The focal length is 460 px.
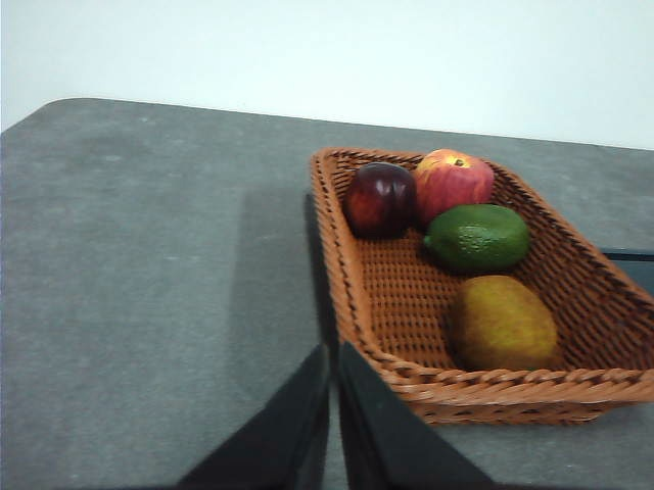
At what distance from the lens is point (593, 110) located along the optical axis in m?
0.770

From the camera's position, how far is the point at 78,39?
610 mm

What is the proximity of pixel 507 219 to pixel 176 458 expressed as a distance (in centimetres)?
27.4

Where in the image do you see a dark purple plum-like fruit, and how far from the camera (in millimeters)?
(378, 200), 374 millimeters

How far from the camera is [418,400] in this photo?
0.664ft

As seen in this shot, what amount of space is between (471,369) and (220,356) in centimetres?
15.1

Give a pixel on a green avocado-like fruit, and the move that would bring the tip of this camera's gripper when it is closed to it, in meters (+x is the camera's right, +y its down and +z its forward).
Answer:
[477, 237], offset (0.105, -0.036, 0.222)

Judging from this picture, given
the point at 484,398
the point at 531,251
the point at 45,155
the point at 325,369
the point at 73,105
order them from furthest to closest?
1. the point at 73,105
2. the point at 45,155
3. the point at 531,251
4. the point at 484,398
5. the point at 325,369

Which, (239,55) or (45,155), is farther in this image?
(239,55)

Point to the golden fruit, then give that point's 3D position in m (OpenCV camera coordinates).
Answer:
(503, 323), at (0.095, 0.044, 0.262)

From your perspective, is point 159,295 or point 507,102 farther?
point 507,102

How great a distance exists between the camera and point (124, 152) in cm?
51.6

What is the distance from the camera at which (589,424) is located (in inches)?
10.68

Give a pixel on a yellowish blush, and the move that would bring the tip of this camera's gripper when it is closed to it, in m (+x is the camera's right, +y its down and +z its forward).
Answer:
(436,160), offset (0.087, -0.103, 0.276)

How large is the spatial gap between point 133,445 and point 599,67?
81.1 cm

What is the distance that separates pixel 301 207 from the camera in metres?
0.457

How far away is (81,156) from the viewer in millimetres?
490

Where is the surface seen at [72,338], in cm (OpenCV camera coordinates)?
(-15.4, 5.5, 27.4)

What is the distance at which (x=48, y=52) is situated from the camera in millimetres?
612

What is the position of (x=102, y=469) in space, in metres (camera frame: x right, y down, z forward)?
(-0.105, 0.101, 0.210)

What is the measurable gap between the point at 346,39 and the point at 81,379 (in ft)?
1.859
